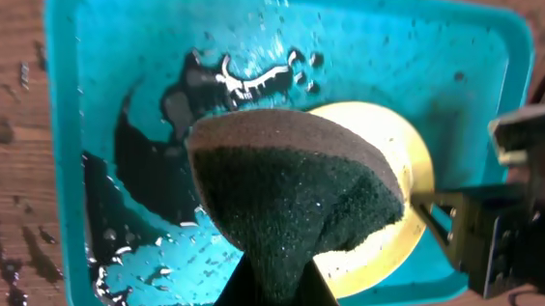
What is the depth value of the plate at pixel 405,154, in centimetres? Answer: Roughly 29.2 cm
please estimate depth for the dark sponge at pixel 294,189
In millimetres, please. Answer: Roughly 70 mm
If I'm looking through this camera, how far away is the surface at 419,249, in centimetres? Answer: Roughly 33.6 cm
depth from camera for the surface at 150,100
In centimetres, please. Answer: Roughly 24.2 cm
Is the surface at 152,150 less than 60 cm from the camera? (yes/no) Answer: Yes
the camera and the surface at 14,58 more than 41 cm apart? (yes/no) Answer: No
